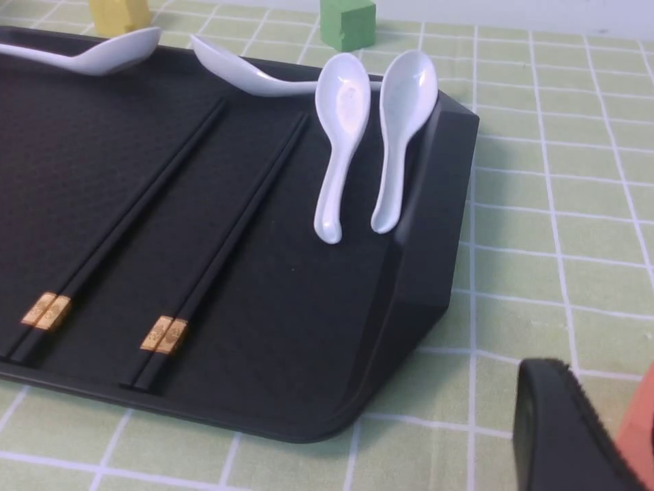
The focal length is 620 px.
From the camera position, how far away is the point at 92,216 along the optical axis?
334 mm

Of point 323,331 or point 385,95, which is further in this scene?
point 385,95

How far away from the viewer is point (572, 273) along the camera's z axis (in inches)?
11.98

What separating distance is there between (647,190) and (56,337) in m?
0.321

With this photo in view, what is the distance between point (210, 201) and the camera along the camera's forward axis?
0.343 meters

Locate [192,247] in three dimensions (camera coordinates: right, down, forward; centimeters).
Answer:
(-6.9, 0.1, 31.8)

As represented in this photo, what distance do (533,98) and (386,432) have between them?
0.919ft

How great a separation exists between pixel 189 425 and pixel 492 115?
0.280 meters

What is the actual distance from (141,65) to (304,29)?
0.132 metres

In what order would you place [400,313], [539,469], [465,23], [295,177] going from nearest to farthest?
[539,469]
[400,313]
[295,177]
[465,23]

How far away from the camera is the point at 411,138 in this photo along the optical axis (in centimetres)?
37.3

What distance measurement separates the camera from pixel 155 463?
23.7cm

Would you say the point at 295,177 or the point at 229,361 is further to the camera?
the point at 295,177

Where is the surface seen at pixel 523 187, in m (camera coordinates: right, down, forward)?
(0.114, -0.033, 0.354)

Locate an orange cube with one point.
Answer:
(636,422)

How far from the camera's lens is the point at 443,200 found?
0.309 meters

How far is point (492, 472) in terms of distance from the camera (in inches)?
9.08

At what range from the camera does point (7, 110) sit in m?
0.404
